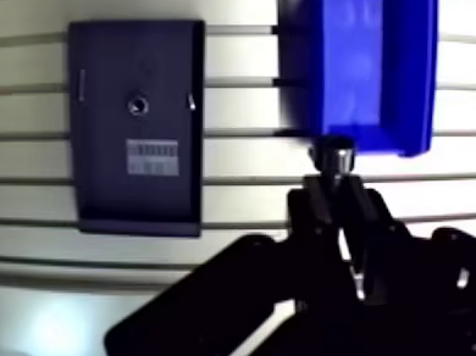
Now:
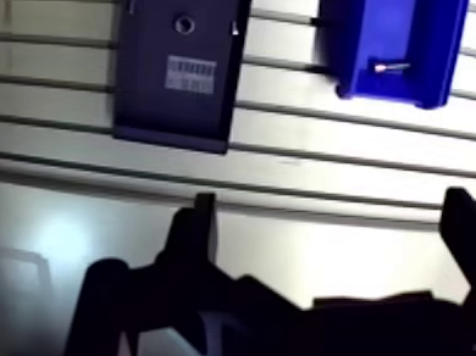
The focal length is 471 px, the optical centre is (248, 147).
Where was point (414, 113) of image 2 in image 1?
[398, 163]
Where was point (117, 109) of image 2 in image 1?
[81, 201]
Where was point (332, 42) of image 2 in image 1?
[299, 100]
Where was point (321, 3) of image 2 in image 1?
[281, 60]
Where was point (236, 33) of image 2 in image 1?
[193, 107]
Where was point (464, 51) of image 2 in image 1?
[442, 86]
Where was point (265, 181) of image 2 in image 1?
hidden
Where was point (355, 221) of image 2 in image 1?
hidden
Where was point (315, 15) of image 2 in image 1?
[276, 74]
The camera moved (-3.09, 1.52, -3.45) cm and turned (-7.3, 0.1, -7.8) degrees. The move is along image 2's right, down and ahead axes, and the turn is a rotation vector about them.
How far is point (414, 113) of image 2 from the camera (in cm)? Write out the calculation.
In image 1: (398, 163)
Lens distortion: too large to triangulate
Depth by eye ≈ 50.9 cm
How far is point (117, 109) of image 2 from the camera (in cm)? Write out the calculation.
In image 1: (81, 201)
Lens distortion: too large to triangulate
Depth by eye ≈ 48.5 cm
